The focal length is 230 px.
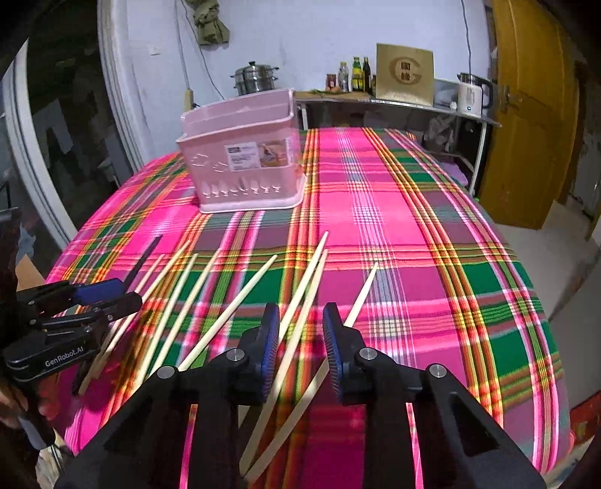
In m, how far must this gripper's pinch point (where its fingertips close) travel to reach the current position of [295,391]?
0.054

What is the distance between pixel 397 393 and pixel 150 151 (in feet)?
4.641

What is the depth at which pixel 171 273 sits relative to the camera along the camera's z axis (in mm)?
221

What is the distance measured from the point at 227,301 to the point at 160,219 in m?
0.213

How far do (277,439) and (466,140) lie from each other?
5.625 feet

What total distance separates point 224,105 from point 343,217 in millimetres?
237

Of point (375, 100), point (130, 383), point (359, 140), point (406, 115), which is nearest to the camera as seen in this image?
point (130, 383)

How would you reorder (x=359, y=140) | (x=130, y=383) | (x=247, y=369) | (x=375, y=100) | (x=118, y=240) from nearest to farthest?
(x=247, y=369), (x=130, y=383), (x=118, y=240), (x=359, y=140), (x=375, y=100)

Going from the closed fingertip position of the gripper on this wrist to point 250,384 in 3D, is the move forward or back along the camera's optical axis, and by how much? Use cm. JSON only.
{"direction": "back", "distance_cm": 6.2}

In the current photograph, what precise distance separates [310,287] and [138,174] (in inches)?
25.23

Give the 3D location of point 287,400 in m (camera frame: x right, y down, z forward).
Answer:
(-0.007, 0.095, 0.127)

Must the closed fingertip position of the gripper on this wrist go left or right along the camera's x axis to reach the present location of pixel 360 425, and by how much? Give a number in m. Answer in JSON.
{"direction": "right", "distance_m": 0.037}

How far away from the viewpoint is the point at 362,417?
0.369 feet

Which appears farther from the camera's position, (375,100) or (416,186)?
(375,100)

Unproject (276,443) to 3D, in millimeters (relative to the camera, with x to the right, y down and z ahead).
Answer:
(-14, 115, 103)

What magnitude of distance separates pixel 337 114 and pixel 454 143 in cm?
82.3

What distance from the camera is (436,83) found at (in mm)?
880

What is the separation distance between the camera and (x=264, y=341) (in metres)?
0.088

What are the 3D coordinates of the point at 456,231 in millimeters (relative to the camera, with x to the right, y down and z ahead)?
(177, -24, 216)

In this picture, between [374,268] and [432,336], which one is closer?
[432,336]

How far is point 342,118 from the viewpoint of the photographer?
4.237ft

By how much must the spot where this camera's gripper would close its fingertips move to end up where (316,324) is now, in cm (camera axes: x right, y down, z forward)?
(1.2, 1.7, 3.8)

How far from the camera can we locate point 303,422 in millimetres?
115

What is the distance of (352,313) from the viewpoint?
0.165 meters

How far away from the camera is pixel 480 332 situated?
0.134 m

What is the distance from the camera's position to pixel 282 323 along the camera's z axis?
168 mm
